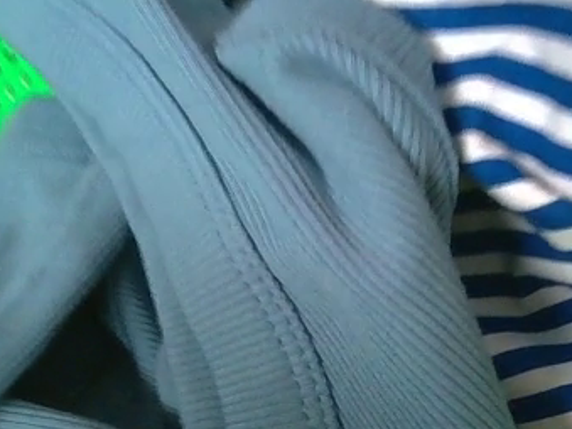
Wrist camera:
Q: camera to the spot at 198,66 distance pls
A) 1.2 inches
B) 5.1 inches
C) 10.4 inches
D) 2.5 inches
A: B
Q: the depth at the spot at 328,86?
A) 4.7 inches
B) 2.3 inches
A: A
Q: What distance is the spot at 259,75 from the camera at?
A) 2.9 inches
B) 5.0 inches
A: B
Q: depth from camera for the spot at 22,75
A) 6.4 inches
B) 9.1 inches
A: B
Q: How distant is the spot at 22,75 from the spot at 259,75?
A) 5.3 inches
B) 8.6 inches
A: A
